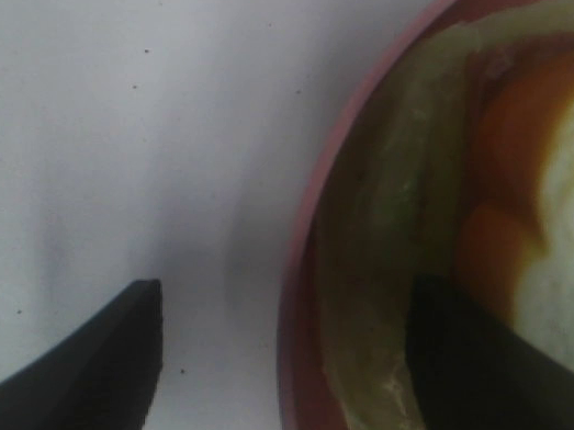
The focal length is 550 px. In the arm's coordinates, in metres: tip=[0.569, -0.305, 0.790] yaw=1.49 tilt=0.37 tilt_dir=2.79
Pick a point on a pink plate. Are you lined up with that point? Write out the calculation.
Pink plate: at (302, 295)
Where the gripper would land: (269, 283)
Error right in the image ≈ 0.006 m
Error up in the image ≈ 0.001 m
Image right, in the arm's axes = (cos(yaw), sin(yaw)) = (cos(1.49), sin(1.49)) = (0.081, 0.997)
Image up, in the arm's axes = (-sin(yaw), cos(yaw)) = (-0.997, 0.081)
Move = error right × image right + error up × image up = 0.006 × (0.081, 0.997) + 0.001 × (-0.997, 0.081) = (-0.001, 0.006) m
New position = tip + move = (0.569, -0.305) + (-0.001, 0.006) = (0.568, -0.299) m
Length of the move = √((-0.001)² + 0.006²) = 0.006 m
Lined up (within 0.02 m)? 0.006 < 0.02, so yes
